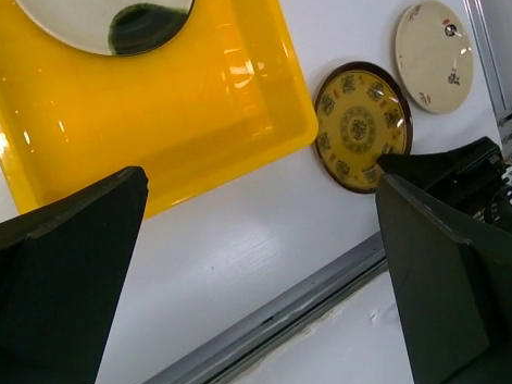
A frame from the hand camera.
### left or right: gripper position relative to the yellow bin located at (202, 110) in the image?
Right

### Is it true that advancing the gripper 10 in would make its fingertips overshoot the yellow bin located at (202, 110)? True or false?
True

